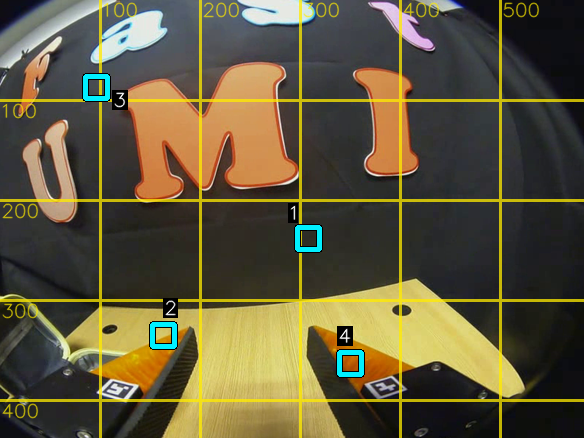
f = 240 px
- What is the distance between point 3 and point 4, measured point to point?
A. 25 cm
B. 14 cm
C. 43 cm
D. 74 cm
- D.
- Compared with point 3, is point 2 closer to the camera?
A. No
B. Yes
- A.
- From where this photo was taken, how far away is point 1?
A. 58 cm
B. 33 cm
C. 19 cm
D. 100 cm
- A.
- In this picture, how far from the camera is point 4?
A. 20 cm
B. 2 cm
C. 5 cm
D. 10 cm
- D.
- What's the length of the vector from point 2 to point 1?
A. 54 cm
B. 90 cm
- A.
